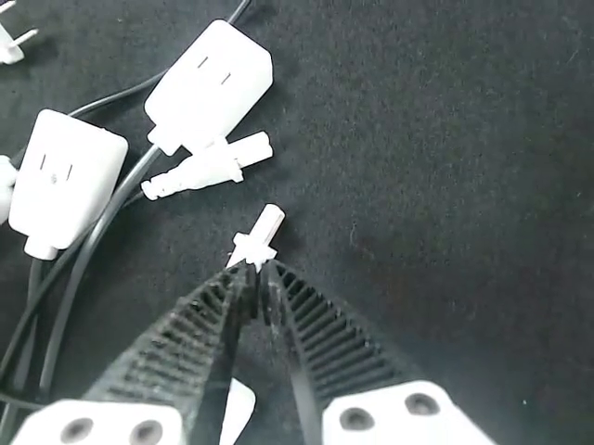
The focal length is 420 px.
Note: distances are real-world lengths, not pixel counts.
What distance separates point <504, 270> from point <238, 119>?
12.2 cm.
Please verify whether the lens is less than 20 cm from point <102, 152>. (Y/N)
Y.
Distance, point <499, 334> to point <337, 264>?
6.8 cm.
